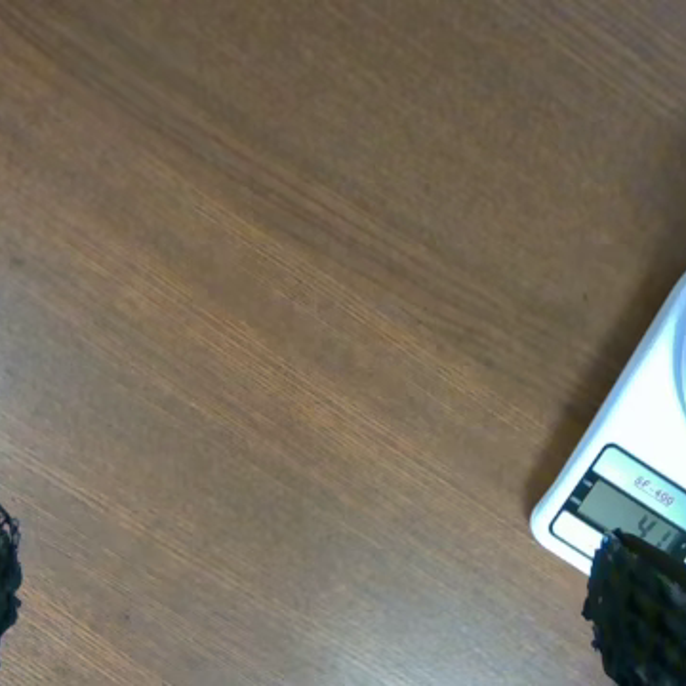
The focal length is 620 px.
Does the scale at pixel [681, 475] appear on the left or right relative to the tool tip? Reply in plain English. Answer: To line up with the scale, the gripper must shift right.
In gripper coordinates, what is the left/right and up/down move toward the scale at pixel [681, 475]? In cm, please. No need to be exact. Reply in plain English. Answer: To center the scale at pixel [681, 475] on the tool axis, the gripper moves 18 centimetres to the right and 12 centimetres down.
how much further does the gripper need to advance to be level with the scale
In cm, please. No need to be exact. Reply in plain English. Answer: Counting only the direction the gripper points, the scale is ahead of the jaw tips by 18 centimetres.
